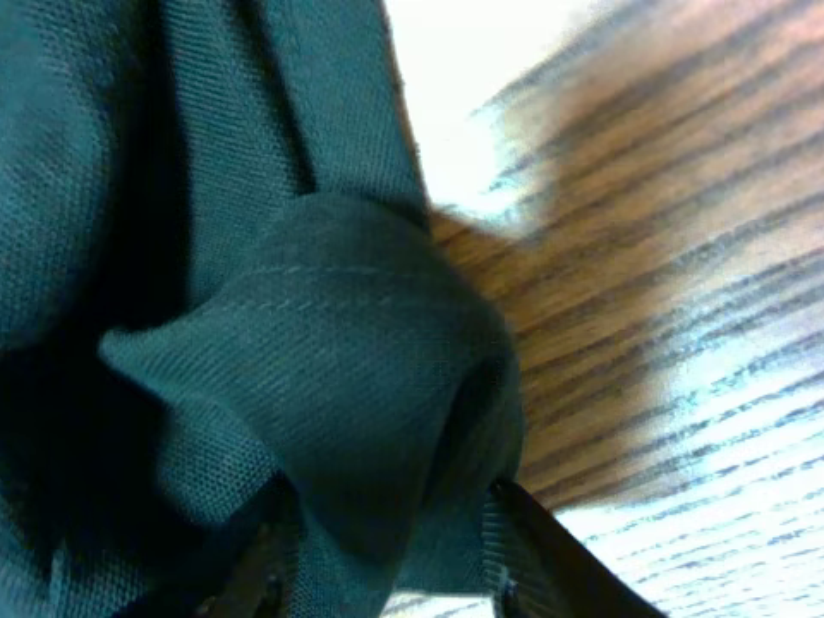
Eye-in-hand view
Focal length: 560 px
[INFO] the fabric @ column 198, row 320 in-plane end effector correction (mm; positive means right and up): -27, 37
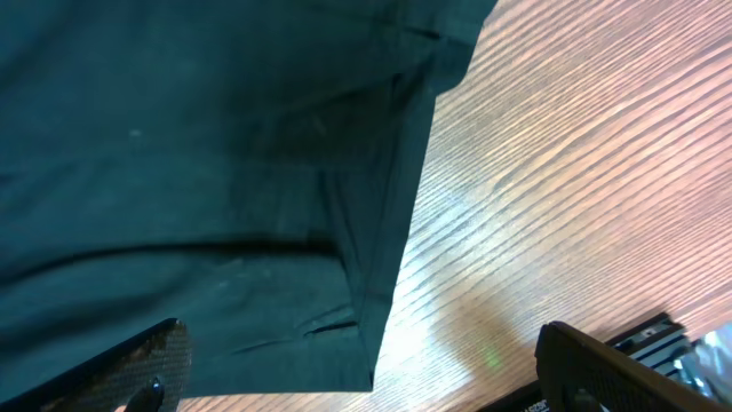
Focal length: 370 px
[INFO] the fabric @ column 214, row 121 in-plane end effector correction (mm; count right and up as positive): -82, 28
